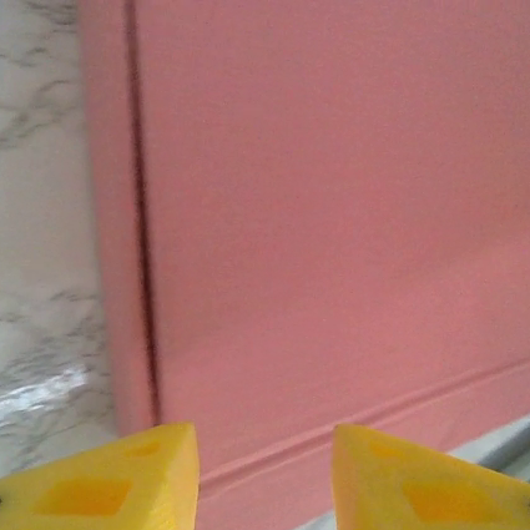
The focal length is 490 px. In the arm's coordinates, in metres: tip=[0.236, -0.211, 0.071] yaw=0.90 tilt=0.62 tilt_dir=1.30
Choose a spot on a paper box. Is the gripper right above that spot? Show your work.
Paper box: at (363, 212)
Where the gripper would land: (167, 360)
Error right in the image ≈ 0.074 m
Error up in the image ≈ 0.036 m
Image right, in the arm's axes = (cos(yaw), sin(yaw)) = (cos(0.90), sin(0.90)) = (0.622, 0.783)
Image up, in the arm's axes = (-sin(yaw), cos(yaw)) = (-0.783, 0.622)
Move = error right · image right + error up · image up = 0.074 · (0.622, 0.783) + 0.036 · (-0.783, 0.622) = (0.018, 0.080) m
New position = tip + move = (0.236, -0.211) + (0.018, 0.080) = (0.254, -0.131) m
Distance to move = √(0.018² + 0.080²) = 0.082 m
Lined up (within 0.02 m)? 0.082 ≥ 0.02, so no
